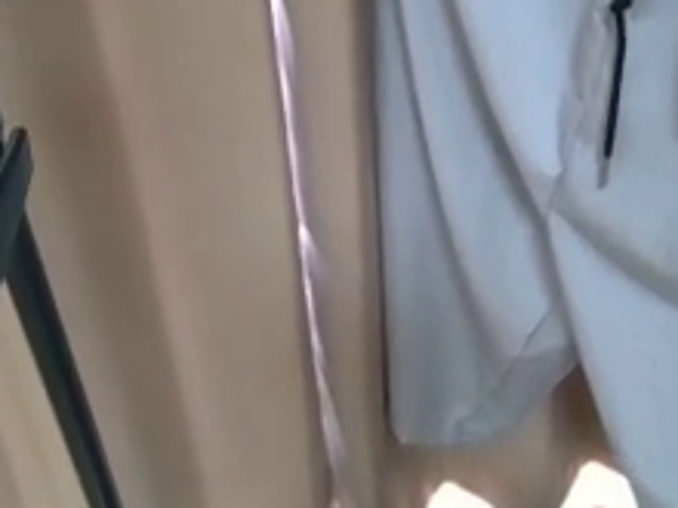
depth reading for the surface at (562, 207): 0.589 m
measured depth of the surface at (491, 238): 0.660 m
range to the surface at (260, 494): 0.990 m
